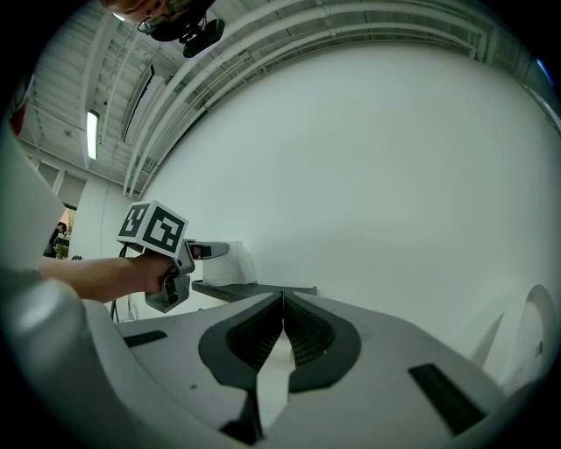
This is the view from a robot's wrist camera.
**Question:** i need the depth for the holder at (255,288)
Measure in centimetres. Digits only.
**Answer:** 26.1

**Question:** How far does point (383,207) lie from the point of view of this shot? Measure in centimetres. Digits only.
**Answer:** 23.1

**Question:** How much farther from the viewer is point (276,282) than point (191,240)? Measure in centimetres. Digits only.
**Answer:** 7.0

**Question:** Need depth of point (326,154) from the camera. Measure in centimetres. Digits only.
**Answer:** 32.1

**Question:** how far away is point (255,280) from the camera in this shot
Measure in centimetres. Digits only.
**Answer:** 31.8

